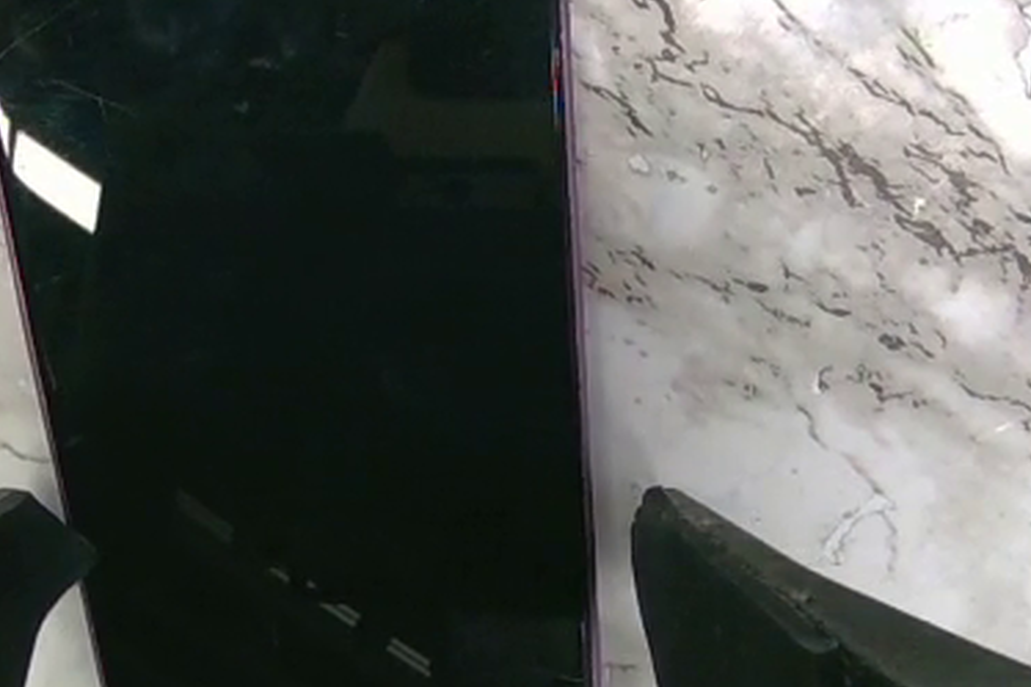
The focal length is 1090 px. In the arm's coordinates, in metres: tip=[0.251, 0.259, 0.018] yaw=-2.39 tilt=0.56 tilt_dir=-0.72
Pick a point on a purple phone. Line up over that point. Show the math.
Purple phone: at (277, 125)
Spot straight below the gripper: (332, 516)
Error right in the image ≈ -0.004 m
Error up in the image ≈ 0.053 m
Image right, in the arm's axes = (cos(yaw), sin(yaw)) = (cos(-2.39), sin(-2.39)) = (-0.731, -0.683)
Image up, in the arm's axes = (-sin(yaw), cos(yaw)) = (0.683, -0.731)
Move = error right × image right + error up × image up = -0.004 × (-0.731, -0.683) + 0.053 × (0.683, -0.731) = (0.039, -0.036) m
Goal = tip + move = (0.251, 0.259) + (0.039, -0.036) = (0.290, 0.223) m
Distance to move = √(0.039² + (-0.036)²) = 0.053 m
Lined up before the move (within 0.02 m)? 0.053 ≥ 0.02, so no
